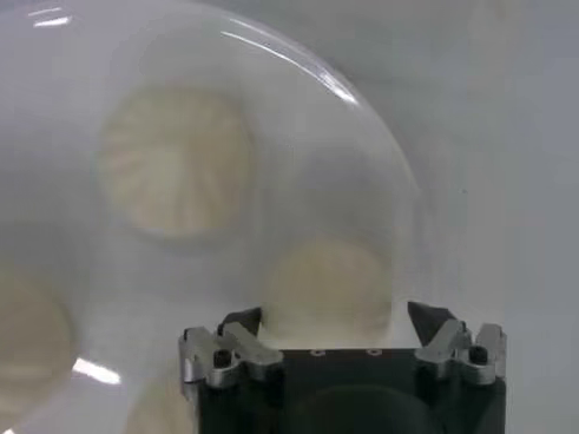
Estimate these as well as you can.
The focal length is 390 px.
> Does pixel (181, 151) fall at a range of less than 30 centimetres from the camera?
Yes
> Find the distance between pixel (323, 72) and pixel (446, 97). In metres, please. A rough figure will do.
Somewhere around 0.09 metres.
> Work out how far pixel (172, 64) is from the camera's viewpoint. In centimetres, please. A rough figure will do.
22 centimetres or so.
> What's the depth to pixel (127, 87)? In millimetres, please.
Somewhere near 219 millimetres.
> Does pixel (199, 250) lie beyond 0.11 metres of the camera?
Yes
